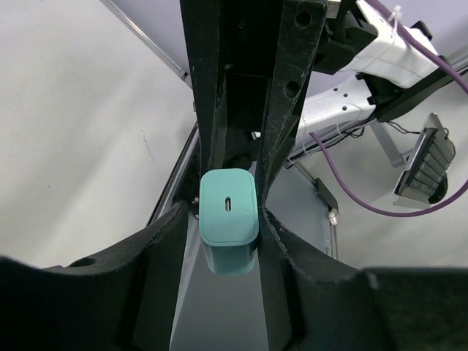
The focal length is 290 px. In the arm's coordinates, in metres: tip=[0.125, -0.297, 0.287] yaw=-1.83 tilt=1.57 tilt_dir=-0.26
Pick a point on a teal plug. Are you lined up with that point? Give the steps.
Teal plug: pixel (228, 224)
Where the gripper would land, going straight down: (221, 211)
Offset right in the picture ≈ -0.005 m (measured in the arm's xy plane; from this camera angle, the point appears right of the landing spot)
Offset up in the picture ≈ -0.015 m
Picture right, in the arm's axes = (cos(yaw), sin(yaw)) = (cos(-1.83), sin(-1.83)) = (-0.256, -0.967)
Picture up, in the arm's axes = (-sin(yaw), cos(yaw)) = (0.967, -0.256)
Move = offset right × picture right + offset up × picture up = -0.005 × (-0.256, -0.967) + (-0.015) × (0.967, -0.256) = (-0.013, 0.009) m
Goal = tip + move = (0.125, -0.297) + (-0.013, 0.009) = (0.112, -0.288) m
Length of the move = √((-0.013)² + 0.009²) = 0.016 m
Lined up (within 0.02 m)? 0.016 < 0.02, so yes
